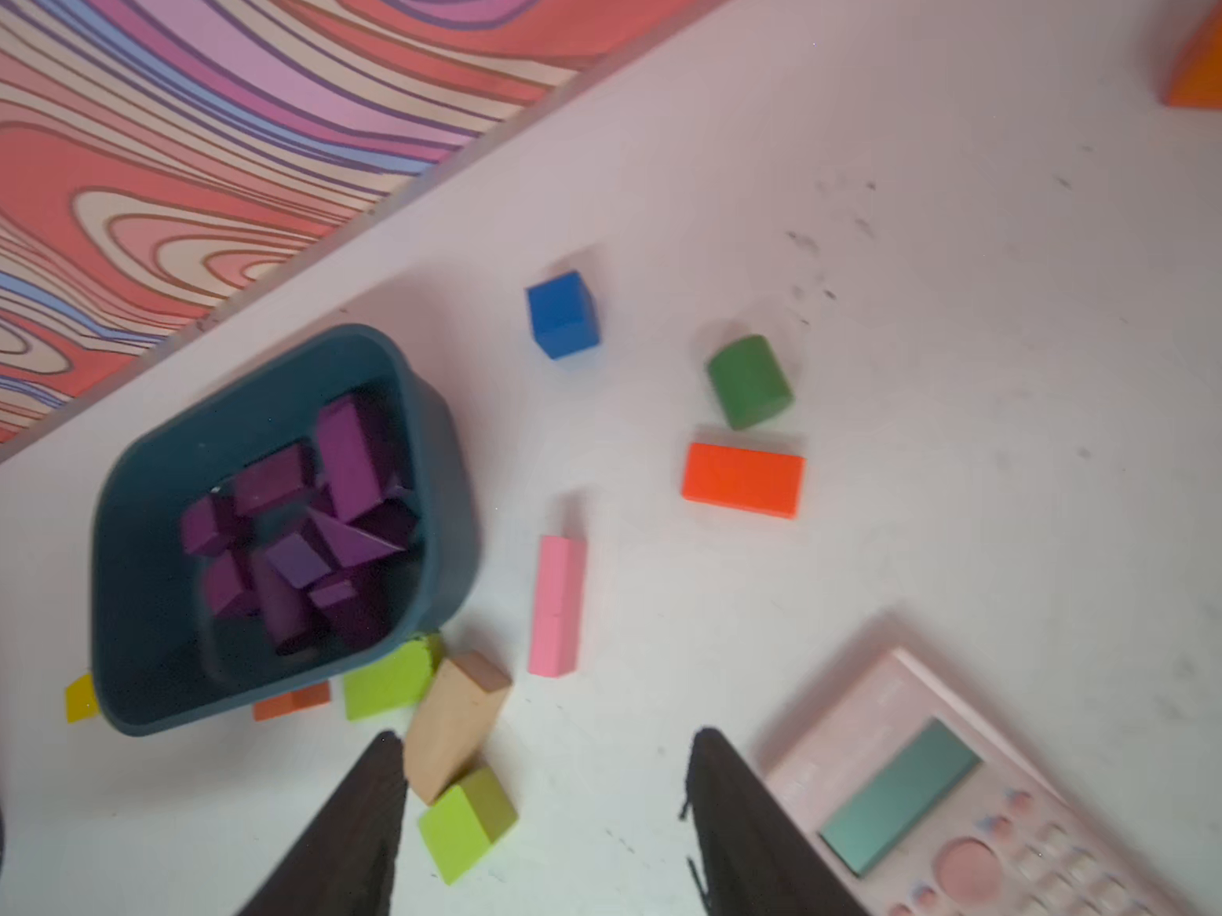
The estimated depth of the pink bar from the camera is 254 millimetres.
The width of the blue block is 34 millimetres.
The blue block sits 277 millimetres from the camera.
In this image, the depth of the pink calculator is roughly 192 millimetres.
